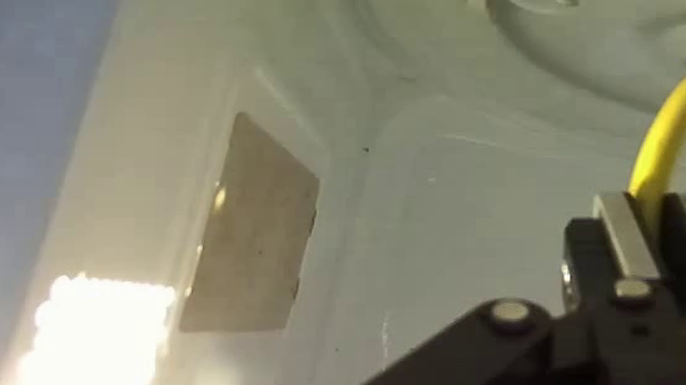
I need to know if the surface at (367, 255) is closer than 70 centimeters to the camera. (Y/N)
Y
